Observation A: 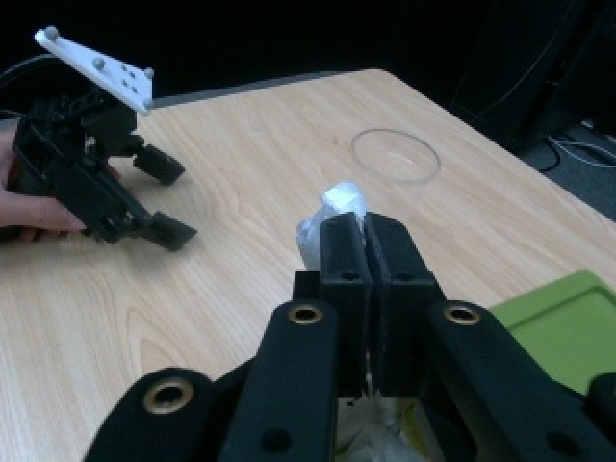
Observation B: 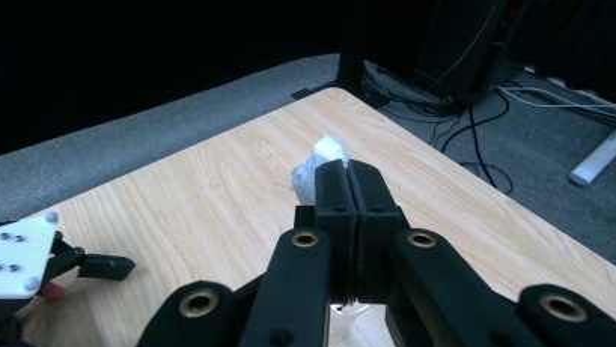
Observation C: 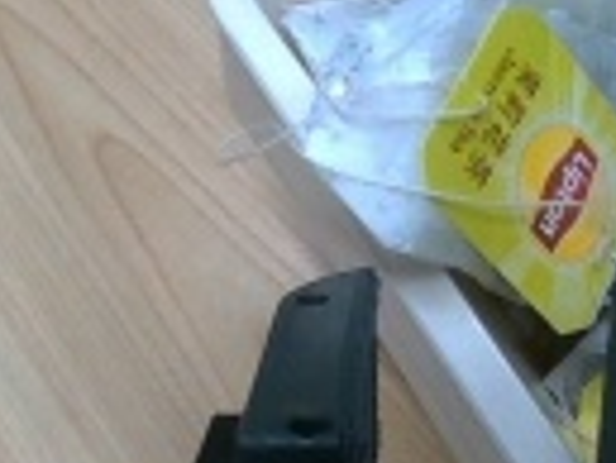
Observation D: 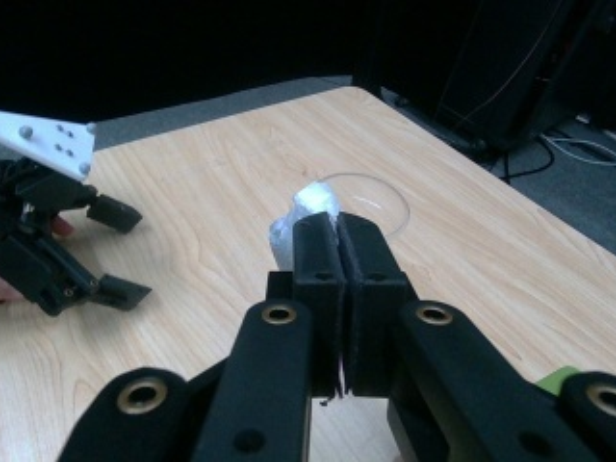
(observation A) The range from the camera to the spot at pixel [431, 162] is 32.9cm.
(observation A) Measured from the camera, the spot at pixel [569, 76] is 142.9cm away.
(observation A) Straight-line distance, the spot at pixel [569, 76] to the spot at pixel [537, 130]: 23.4cm.
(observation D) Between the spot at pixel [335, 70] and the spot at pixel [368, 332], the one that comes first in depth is the spot at pixel [368, 332].
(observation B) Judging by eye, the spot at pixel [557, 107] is 167.1cm from the camera.
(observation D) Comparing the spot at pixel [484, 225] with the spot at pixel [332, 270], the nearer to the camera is the spot at pixel [332, 270].
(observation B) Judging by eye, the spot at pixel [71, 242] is 33.3cm from the camera.
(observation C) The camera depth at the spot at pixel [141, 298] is 19.4cm.
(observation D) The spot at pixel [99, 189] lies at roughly 40.3cm from the camera.
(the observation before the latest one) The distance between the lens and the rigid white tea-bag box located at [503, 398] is 12.4cm.
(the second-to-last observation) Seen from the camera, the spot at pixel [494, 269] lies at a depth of 13.5cm.
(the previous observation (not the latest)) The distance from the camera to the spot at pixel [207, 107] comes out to 22.4cm.
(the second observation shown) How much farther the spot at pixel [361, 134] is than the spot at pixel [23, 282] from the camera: 28.9cm.
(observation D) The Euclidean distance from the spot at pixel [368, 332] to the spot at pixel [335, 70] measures 180.2cm.
